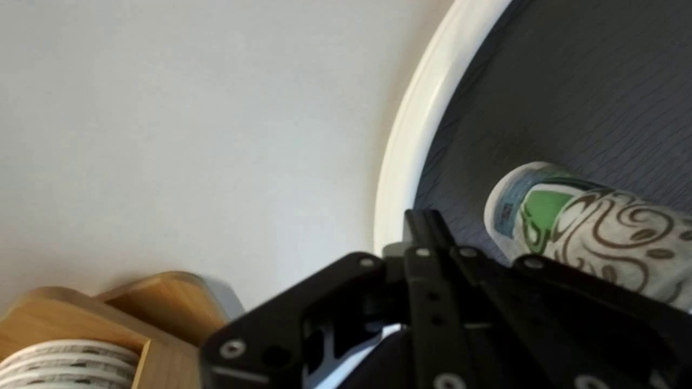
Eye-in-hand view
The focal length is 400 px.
**Question:** What's the camera's distance to pixel (591,52)? Tell me briefly.
**Answer:** Close to 9.0 inches.

**Question:** how far away is pixel (443,54) from the camera in this shot
Tell me briefly.
**Answer:** About 7.9 inches from the camera.

**Question:** Estimate the true distance between pixel (387,33) and pixel (325,218). Tell me briefly.
**Answer:** Close to 4.5 inches.

**Question:** Next: pixel (665,230) or pixel (325,218), which is closer to the camera? Answer in a sentence.
**Answer:** Pixel (665,230) is nearer the lens.

**Question:** Along the viewing direction, how far away is pixel (292,174)? Tell me briefly.
**Answer:** Maybe 9.3 inches.

